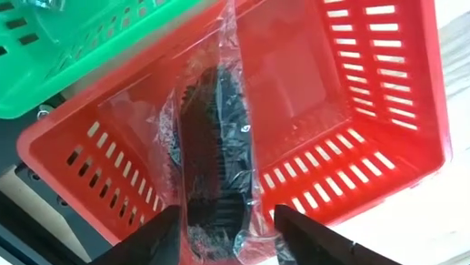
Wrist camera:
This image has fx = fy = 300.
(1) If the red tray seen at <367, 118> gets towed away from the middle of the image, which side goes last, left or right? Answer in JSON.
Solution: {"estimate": "left"}
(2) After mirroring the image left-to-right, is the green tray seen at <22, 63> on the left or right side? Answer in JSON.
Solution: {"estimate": "right"}
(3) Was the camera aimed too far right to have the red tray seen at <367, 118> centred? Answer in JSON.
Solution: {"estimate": "no"}
